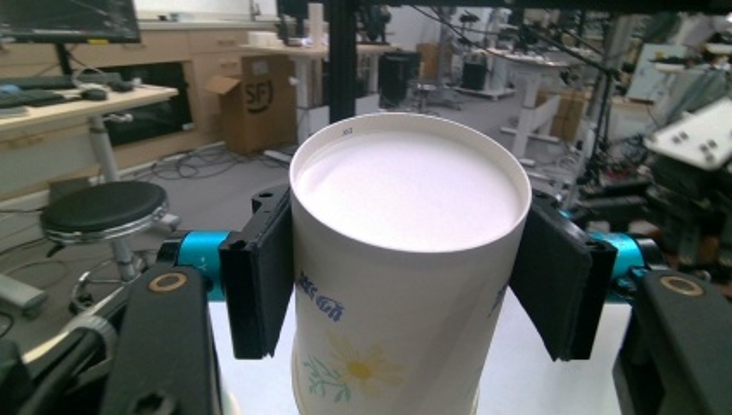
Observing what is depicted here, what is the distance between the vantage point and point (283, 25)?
92.59 inches

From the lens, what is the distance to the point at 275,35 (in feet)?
7.620

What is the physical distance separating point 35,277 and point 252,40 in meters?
1.654

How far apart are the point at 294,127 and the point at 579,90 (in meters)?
2.360

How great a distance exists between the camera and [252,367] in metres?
0.359

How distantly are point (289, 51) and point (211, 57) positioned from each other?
2.876ft

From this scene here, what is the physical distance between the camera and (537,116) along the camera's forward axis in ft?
8.704

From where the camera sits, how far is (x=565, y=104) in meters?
3.096

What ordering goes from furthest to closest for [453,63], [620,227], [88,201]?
[453,63]
[88,201]
[620,227]

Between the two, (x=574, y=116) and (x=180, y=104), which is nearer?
(x=180, y=104)

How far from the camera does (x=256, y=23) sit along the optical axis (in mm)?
2829

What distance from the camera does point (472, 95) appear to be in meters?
4.879

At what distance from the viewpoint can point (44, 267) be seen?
147.2cm

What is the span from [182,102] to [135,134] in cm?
37.5

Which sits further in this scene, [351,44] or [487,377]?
[351,44]

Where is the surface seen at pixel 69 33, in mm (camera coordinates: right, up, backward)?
(-957, 560, -1202)

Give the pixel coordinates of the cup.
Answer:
(406, 286)

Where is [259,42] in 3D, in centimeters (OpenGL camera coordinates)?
(-64.4, 99.8, -226.0)
